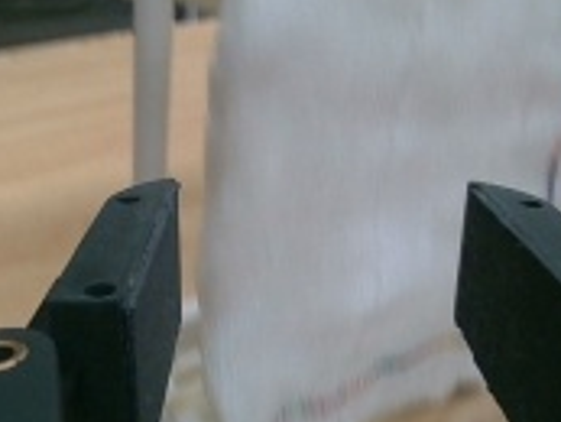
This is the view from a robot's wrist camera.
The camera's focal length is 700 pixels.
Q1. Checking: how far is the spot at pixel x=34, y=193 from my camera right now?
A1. roughly 12.7 inches

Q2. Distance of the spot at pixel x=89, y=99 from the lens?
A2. roughly 15.6 inches

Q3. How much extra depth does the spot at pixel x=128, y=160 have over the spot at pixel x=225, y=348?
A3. roughly 7.8 inches

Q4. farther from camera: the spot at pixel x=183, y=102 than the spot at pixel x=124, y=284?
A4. yes

